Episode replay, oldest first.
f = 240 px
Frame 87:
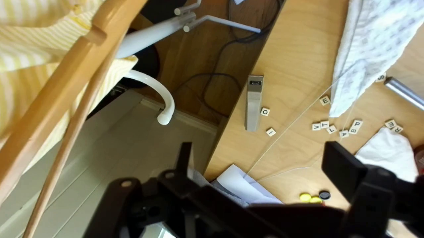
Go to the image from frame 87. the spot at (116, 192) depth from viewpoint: 0.101 meters
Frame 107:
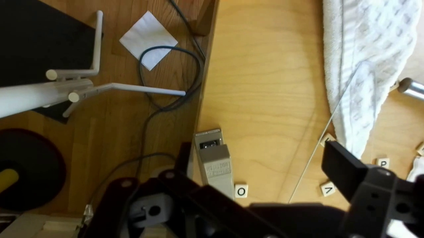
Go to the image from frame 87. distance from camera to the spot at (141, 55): 1.356 meters
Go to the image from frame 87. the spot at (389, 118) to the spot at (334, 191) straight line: 0.258 meters
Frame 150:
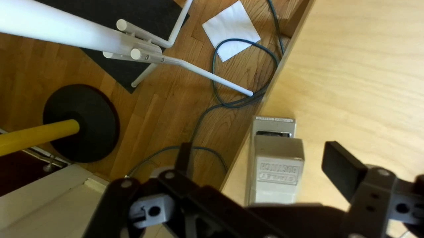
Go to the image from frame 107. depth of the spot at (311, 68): 0.309 meters
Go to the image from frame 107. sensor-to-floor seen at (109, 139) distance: 1.030 meters
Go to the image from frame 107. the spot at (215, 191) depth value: 0.096 meters
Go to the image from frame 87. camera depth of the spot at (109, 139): 1.158 meters
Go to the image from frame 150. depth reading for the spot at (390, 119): 0.197 meters
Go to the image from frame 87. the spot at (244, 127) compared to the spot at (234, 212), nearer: The spot at (234, 212)
